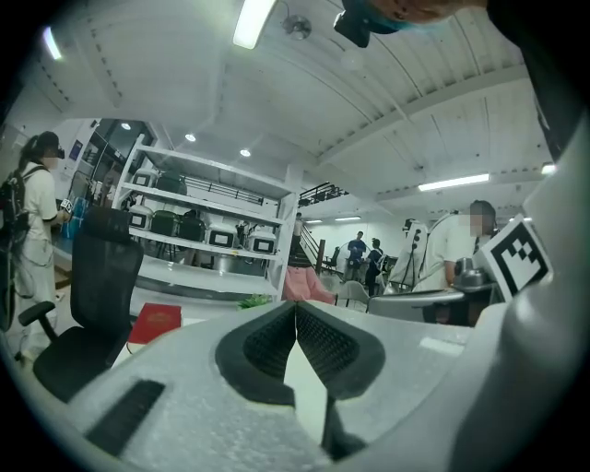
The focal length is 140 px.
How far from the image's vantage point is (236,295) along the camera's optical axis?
1.942 metres

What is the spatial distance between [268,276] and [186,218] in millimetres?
1337

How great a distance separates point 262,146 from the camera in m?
2.091

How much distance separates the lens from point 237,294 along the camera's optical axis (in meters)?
1.947

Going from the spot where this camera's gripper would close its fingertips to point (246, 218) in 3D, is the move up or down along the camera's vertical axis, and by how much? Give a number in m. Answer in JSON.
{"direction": "up", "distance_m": 0.235}

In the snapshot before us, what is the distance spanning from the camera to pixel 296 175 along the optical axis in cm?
234.1

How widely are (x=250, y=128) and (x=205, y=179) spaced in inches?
45.17

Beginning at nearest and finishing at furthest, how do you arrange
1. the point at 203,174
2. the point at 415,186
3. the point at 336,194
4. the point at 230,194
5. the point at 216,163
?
1. the point at 216,163
2. the point at 203,174
3. the point at 415,186
4. the point at 336,194
5. the point at 230,194

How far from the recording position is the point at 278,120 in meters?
1.737

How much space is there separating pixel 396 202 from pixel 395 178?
1.304 meters

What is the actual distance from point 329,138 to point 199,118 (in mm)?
2093

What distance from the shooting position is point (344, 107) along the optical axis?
4.341 feet

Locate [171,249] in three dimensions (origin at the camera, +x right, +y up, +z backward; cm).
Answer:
(-297.1, -40.9, -270.7)

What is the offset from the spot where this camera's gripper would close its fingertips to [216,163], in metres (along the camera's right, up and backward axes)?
(-0.820, 0.766, -1.129)

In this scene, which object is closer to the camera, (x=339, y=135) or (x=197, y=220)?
(x=197, y=220)

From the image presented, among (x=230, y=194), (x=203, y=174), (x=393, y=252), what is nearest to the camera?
(x=203, y=174)

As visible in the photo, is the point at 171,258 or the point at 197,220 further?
the point at 171,258

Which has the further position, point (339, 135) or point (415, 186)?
point (415, 186)

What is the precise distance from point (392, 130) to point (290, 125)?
1.431m

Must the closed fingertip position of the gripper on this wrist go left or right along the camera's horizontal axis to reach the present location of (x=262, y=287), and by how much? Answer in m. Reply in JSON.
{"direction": "left", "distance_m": 0.415}

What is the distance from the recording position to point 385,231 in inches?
165.77

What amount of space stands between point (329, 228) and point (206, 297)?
556.9 cm

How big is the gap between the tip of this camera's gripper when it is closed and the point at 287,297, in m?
1.849

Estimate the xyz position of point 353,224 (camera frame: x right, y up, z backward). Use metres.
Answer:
(2.360, 0.325, -5.333)

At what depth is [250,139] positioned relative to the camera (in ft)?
6.509

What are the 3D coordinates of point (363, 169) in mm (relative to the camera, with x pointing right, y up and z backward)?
(1422, 1312, -2558)

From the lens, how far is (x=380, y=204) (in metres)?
3.620
